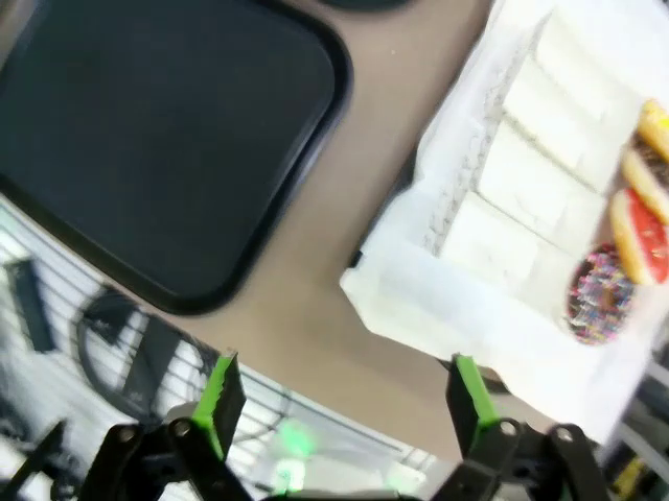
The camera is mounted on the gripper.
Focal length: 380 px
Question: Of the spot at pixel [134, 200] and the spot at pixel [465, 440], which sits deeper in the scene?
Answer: spot at pixel [134, 200]

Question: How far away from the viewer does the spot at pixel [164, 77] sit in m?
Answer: 0.28

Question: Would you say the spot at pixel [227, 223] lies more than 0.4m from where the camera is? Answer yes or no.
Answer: no

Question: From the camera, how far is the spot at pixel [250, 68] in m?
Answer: 0.28

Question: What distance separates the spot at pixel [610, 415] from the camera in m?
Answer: 0.32

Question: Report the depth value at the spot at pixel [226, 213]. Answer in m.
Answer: 0.30

